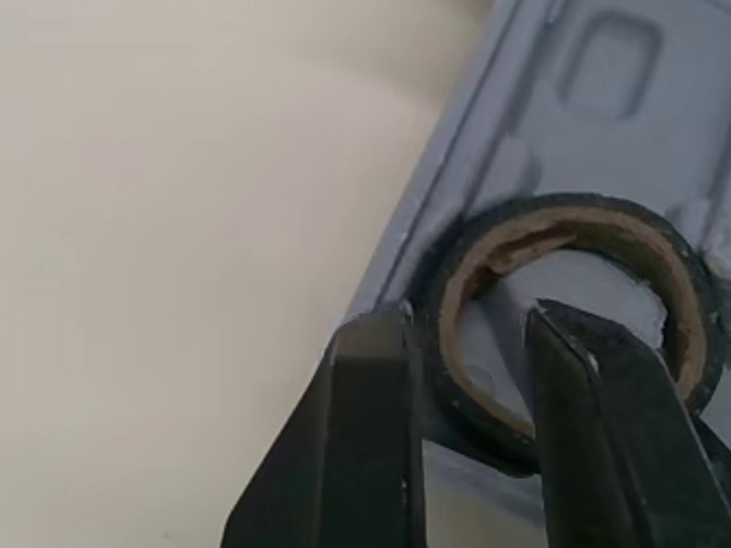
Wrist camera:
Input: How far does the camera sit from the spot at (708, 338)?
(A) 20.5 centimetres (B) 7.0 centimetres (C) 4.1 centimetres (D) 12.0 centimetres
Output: D
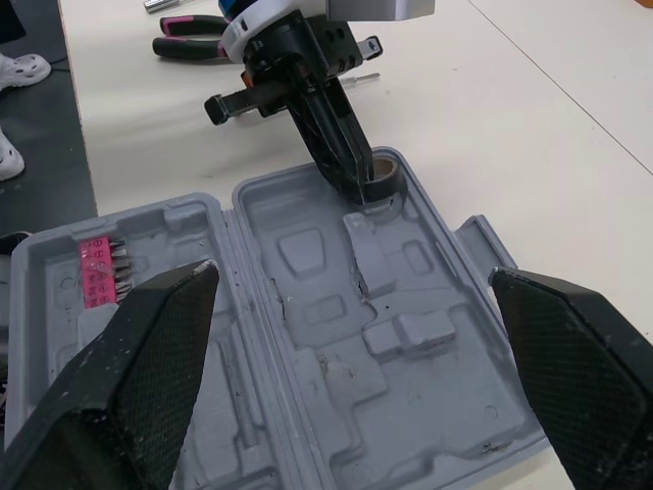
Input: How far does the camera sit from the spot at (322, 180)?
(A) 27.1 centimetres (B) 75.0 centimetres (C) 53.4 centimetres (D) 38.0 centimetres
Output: A
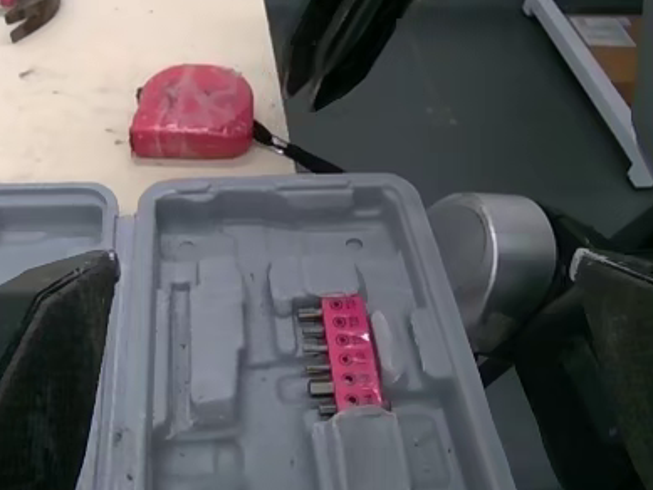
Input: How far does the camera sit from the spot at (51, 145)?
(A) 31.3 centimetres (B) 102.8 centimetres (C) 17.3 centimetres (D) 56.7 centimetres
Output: A
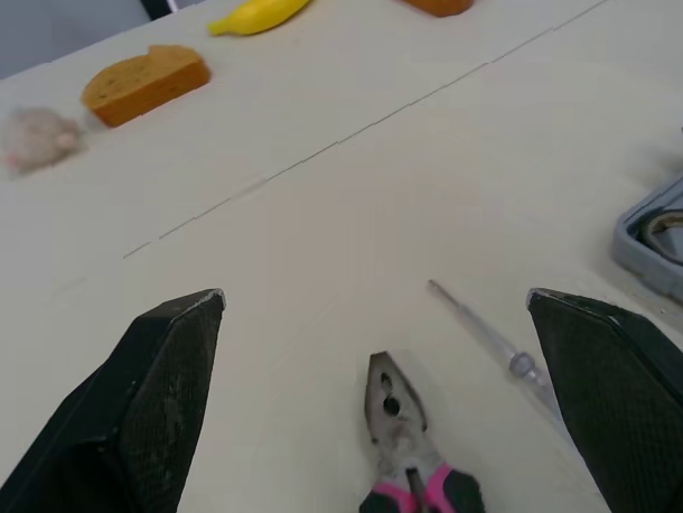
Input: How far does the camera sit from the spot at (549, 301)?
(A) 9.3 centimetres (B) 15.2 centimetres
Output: A
